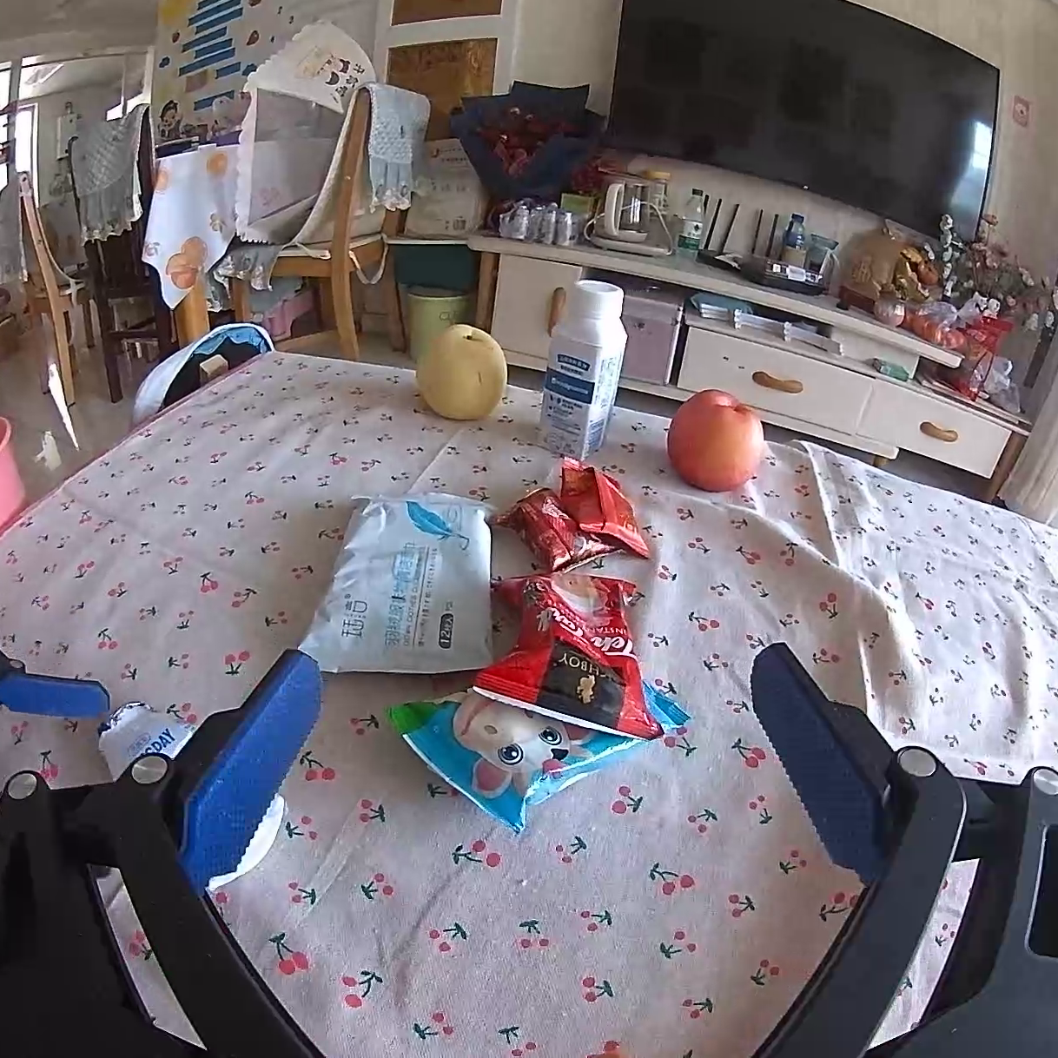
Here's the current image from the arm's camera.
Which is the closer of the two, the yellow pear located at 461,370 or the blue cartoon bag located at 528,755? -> The blue cartoon bag
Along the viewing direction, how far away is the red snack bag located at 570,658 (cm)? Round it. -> 21 cm
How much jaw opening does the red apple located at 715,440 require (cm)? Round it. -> 8 cm
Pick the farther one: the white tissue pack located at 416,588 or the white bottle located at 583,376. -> The white bottle
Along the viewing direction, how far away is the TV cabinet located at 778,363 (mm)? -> 1312 mm
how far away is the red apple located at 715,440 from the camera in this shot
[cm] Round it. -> 38 cm
